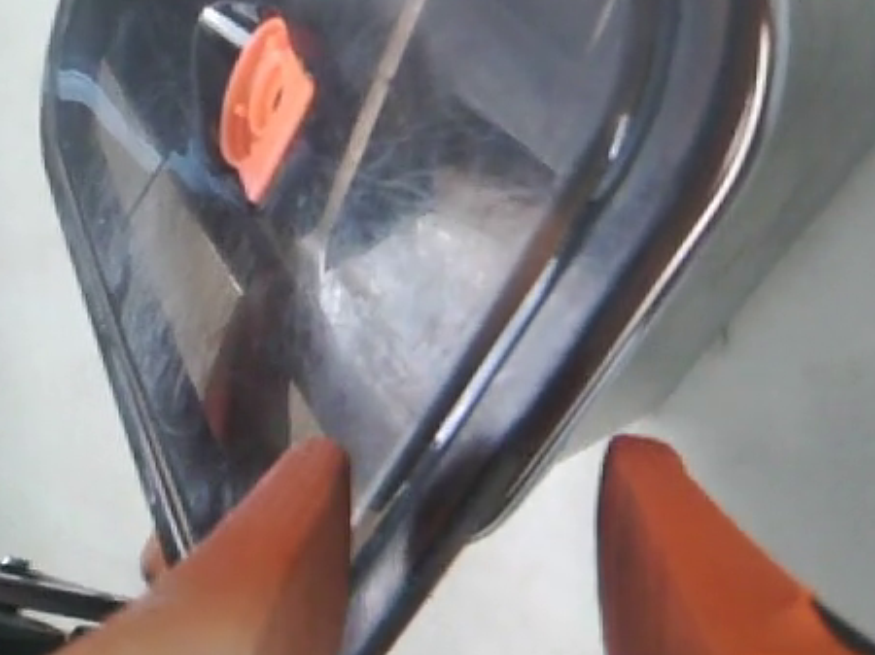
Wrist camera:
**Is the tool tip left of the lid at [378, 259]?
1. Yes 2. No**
2

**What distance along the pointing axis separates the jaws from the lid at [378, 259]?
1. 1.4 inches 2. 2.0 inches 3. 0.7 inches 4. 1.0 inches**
1

